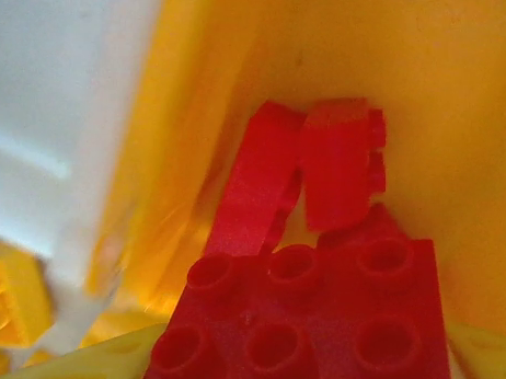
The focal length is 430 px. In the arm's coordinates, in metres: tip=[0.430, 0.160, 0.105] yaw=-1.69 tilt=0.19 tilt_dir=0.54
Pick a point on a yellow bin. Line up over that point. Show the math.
Yellow bin: pixel (498, 138)
Spot straight below the gripper: (320, 240)
Offset right in the image ≈ 0.063 m
Offset up in the image ≈ 0.029 m
Image right, in the arm's axes = (cos(yaw), sin(yaw)) = (cos(-1.69), sin(-1.69)) = (-0.119, -0.993)
Image up, in the arm's axes = (-sin(yaw), cos(yaw)) = (0.993, -0.119)
Move = offset right * image right + offset up * image up = 0.063 * (-0.119, -0.993) + 0.029 * (0.993, -0.119) = (0.021, -0.066) m
Goal = tip + move = (0.430, 0.160) + (0.021, -0.066) = (0.451, 0.094) m
Distance to move = sqrt(0.021^2 + (-0.066)^2) = 0.069 m
Lined up to begin with (within 0.02 m)? 0.069 >= 0.02, so no
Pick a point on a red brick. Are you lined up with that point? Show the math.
Red brick: pixel (301, 341)
Spot straight below the gripper: (320, 240)
Offset right in the image ≈ 0.002 m
Offset up in the image ≈ 0.019 m (as if seen from straight overhead; perspective puts the point's pixel below the landing spot)
Image right, in the arm's axes = (cos(yaw), sin(yaw)) = (cos(-1.69), sin(-1.69)) = (-0.119, -0.993)
Image up, in the arm's axes = (-sin(yaw), cos(yaw)) = (0.993, -0.119)
Move = offset right * image right + offset up * image up = 0.002 * (-0.119, -0.993) + 0.019 * (0.993, -0.119) = (0.019, -0.004) m
Goal = tip + move = (0.430, 0.160) + (0.019, -0.004) = (0.449, 0.156) m
Distance to move = sqrt(0.019^2 + (-0.004)^2) = 0.019 m
Lined up (within 0.02 m)? 0.019 < 0.02, so yes
